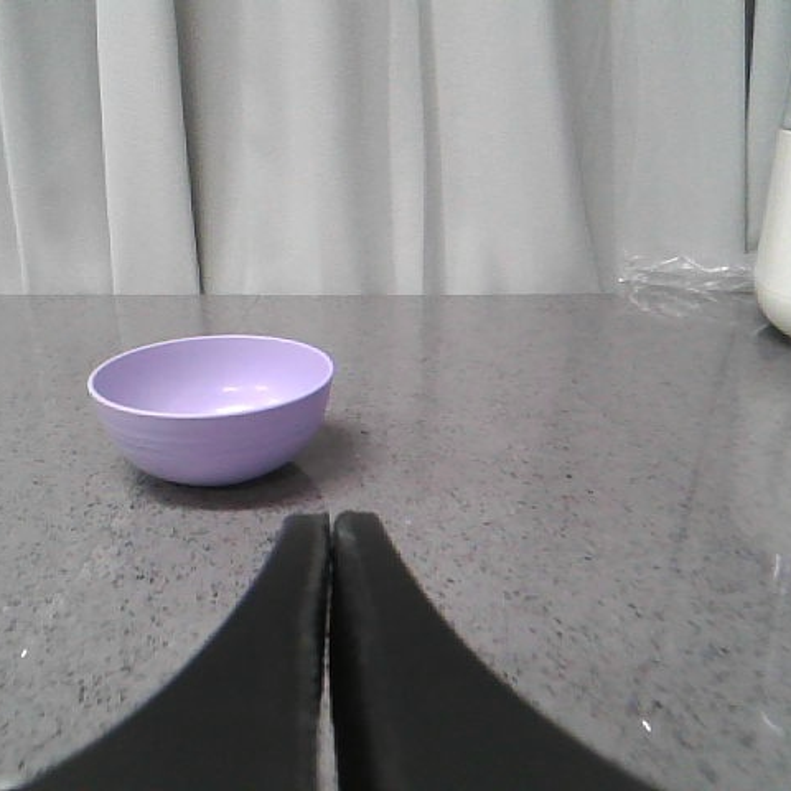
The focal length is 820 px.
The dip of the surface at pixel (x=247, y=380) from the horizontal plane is 57 degrees.
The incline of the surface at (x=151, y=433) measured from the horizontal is 78 degrees.
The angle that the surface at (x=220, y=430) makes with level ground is 78 degrees.
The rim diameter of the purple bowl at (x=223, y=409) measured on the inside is 5 inches.
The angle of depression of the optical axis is 21 degrees.
